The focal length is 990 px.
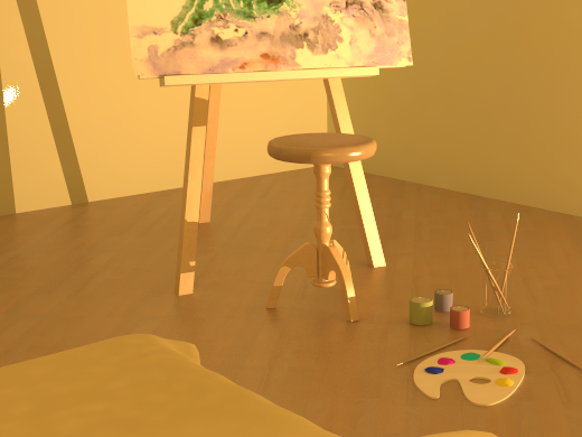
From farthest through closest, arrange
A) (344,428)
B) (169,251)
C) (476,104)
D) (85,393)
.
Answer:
(476,104)
(169,251)
(344,428)
(85,393)

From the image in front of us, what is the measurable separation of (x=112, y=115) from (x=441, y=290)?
7.58 feet

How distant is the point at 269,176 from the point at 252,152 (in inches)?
6.3

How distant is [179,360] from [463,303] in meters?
1.76

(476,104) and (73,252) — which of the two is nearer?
(73,252)

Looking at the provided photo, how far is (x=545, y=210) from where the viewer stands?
4.56 m

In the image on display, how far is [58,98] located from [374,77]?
1.68 metres

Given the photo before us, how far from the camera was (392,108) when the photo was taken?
5.30 metres

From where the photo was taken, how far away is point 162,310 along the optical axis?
10.7 ft

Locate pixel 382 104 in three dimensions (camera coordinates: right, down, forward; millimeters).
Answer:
(496, -618, 5360)

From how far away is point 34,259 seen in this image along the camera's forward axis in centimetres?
393

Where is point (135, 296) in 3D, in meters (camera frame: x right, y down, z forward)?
(-0.52, 0.26, 3.43)

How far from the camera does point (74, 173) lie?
4865 millimetres

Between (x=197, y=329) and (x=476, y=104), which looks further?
(x=476, y=104)

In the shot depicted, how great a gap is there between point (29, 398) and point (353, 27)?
2345 mm

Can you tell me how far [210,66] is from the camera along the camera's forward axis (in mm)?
3386

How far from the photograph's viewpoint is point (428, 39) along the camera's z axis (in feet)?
16.4

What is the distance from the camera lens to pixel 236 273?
3665 millimetres

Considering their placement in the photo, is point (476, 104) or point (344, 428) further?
point (476, 104)

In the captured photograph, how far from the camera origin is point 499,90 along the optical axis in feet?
15.3

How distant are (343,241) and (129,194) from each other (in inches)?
56.5

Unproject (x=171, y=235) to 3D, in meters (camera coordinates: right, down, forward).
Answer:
(-0.50, 0.07, 4.24)

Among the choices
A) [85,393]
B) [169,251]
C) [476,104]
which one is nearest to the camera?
[85,393]
